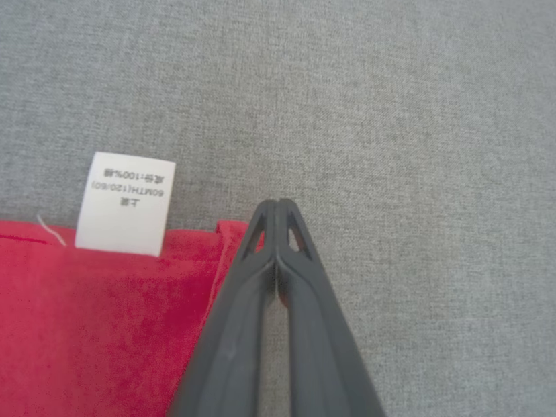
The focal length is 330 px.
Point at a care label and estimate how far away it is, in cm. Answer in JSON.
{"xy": [128, 187], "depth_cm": 11.9}
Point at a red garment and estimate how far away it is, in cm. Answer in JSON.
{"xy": [17, 325], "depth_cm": 10.3}
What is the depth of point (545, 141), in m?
0.178
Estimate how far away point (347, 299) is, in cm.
13.1
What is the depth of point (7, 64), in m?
0.123
